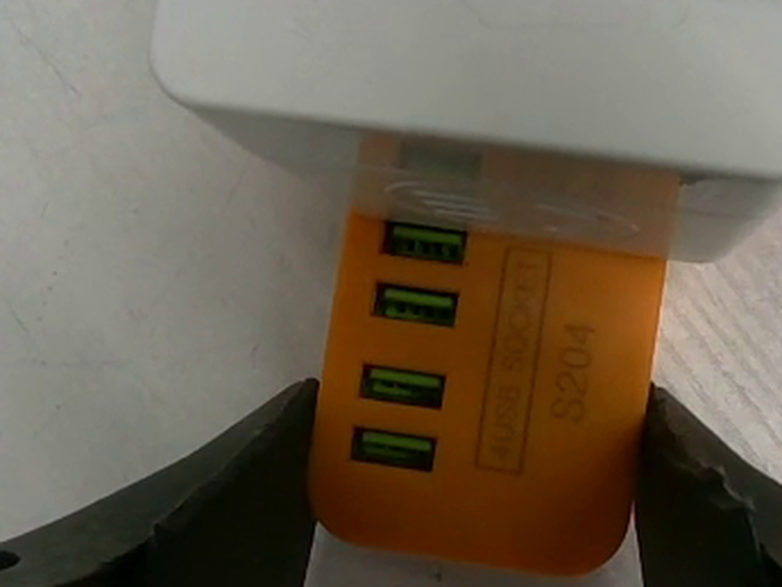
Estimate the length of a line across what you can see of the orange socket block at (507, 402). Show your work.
Physical size ≈ 4.9 cm
Edge pixels: (324, 375), (643, 422)
Size in the image = √((643 - 324)² + (422 - 375)²) = 322 px
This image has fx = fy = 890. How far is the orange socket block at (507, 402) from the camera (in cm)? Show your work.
Depth = focal length × physical size / size in the image = 890 × 4.9 / 322 = 13.5 cm
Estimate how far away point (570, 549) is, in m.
0.134
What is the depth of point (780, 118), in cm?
7.1
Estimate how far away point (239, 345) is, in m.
0.165
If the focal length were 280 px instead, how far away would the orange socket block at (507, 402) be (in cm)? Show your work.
Depth = focal length × physical size / size in the image = 280 × 4.9 / 322 = 4.3 cm
